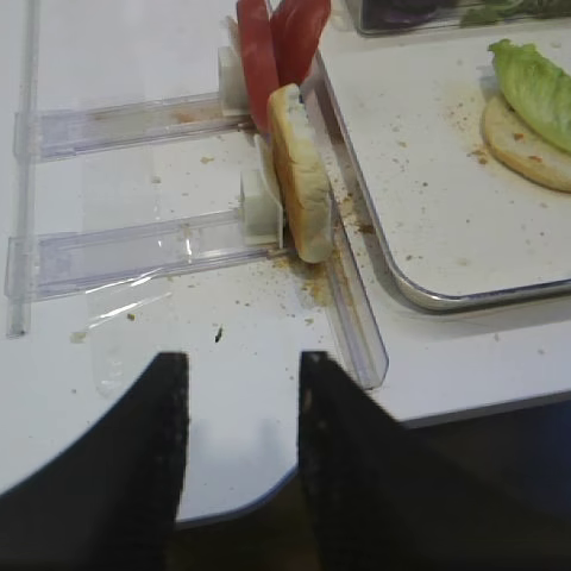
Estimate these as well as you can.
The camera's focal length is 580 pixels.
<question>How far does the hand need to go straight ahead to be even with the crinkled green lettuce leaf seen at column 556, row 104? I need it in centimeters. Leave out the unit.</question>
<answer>24.2</answer>
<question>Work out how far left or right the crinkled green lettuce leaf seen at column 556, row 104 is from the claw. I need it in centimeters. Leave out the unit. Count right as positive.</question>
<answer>18.3</answer>
